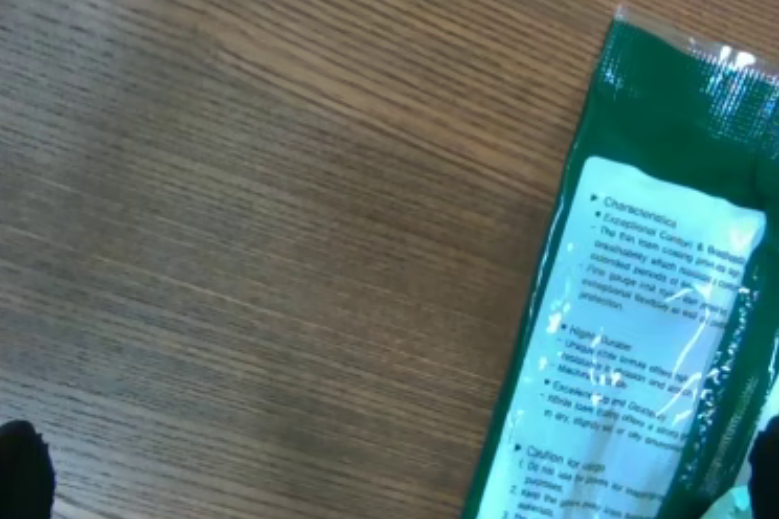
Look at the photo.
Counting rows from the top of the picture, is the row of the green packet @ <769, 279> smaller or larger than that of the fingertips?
smaller
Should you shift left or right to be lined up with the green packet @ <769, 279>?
right
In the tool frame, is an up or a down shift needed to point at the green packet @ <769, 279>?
down
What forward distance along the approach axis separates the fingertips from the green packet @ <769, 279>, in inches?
3.4
